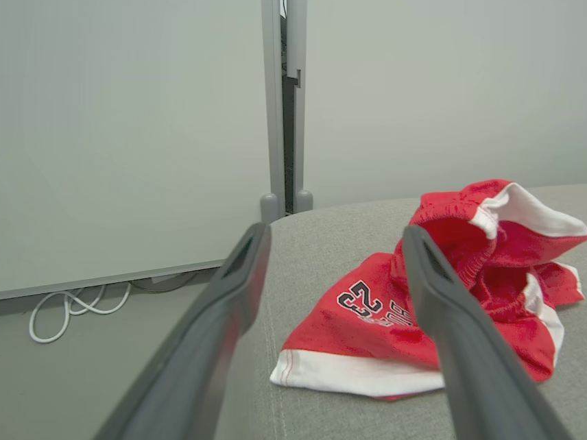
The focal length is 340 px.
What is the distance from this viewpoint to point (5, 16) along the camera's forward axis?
519 millimetres

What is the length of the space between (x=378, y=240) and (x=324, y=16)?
1.444 feet

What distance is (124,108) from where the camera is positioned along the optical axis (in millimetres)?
615

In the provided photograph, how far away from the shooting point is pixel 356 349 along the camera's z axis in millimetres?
252

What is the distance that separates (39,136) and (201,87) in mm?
282

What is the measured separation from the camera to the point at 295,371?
25.5 cm

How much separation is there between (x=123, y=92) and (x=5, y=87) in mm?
170

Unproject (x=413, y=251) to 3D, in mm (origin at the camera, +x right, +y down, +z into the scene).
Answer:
(33, 9, 89)

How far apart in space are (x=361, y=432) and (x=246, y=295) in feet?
0.605

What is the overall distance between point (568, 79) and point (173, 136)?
911 mm

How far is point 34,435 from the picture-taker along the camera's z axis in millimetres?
569

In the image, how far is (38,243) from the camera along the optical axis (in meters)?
0.710

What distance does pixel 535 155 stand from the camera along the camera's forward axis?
2.709 feet

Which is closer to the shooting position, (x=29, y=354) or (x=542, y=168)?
(x=29, y=354)

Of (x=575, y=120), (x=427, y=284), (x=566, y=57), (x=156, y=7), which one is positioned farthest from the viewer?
(x=575, y=120)

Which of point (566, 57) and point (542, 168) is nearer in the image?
point (566, 57)

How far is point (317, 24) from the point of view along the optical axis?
59.1 centimetres

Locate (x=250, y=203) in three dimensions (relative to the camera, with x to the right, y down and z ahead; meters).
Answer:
(-0.094, -0.037, 0.758)

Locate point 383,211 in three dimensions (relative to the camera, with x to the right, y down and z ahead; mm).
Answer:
(125, -12, 455)

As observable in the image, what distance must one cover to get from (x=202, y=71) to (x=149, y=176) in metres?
0.225

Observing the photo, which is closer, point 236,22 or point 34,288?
point 236,22

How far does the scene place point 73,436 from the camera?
565mm

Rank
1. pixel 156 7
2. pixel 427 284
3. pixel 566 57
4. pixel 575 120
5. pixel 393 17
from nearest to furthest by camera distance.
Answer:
1. pixel 427 284
2. pixel 156 7
3. pixel 393 17
4. pixel 566 57
5. pixel 575 120
